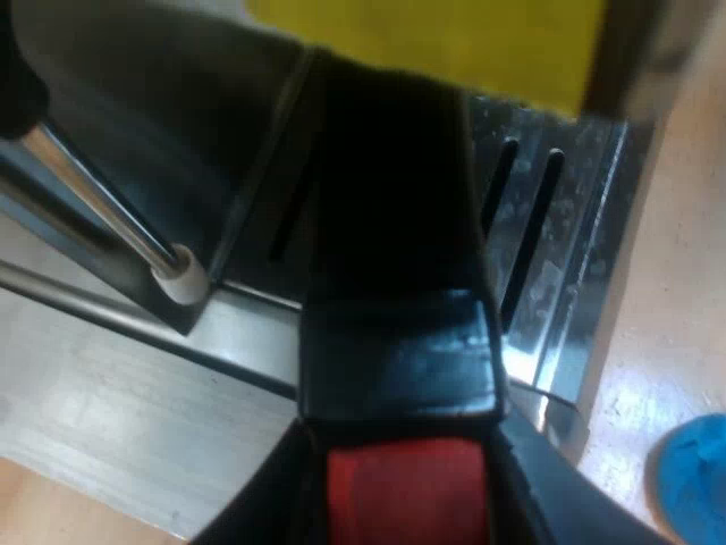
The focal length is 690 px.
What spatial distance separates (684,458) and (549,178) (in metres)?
0.106

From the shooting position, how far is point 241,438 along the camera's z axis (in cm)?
21.7

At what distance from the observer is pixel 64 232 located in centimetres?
17.1

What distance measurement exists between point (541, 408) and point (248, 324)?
9.7 cm

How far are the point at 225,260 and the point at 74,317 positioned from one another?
0.181 feet

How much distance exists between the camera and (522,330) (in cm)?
21.5

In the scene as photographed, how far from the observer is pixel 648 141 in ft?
0.774

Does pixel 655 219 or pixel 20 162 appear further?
pixel 655 219

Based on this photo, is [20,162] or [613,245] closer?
[20,162]

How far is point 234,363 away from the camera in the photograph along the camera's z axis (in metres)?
0.224

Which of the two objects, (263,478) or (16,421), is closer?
(263,478)

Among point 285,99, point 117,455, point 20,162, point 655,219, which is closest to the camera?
point 20,162

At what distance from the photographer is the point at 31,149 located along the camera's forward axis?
0.427 ft

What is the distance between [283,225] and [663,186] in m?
0.158

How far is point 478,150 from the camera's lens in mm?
235

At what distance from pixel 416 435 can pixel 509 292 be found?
0.461 feet

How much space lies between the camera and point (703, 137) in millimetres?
288

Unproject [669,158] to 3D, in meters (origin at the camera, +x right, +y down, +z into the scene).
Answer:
(0.123, -0.054, 0.287)

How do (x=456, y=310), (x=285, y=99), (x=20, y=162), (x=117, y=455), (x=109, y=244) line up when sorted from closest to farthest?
(x=456, y=310) → (x=20, y=162) → (x=109, y=244) → (x=117, y=455) → (x=285, y=99)

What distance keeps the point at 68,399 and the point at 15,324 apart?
0.112 feet

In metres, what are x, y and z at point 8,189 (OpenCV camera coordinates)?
(-0.078, -0.022, 0.149)

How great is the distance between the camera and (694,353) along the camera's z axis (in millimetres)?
262

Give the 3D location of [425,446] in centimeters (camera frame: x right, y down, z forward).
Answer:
(0.7, 1.9, 8.5)
